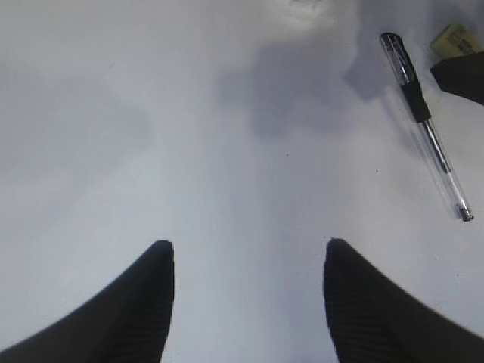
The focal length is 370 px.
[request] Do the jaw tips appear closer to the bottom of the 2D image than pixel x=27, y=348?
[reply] No.
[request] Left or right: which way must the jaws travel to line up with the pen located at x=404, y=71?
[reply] Right.
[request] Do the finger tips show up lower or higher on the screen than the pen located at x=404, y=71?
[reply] Lower.
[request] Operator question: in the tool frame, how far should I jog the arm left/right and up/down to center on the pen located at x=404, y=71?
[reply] 0.111 m to the right, 0.042 m up.
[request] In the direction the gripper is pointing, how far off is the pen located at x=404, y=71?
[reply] 0.171 m.
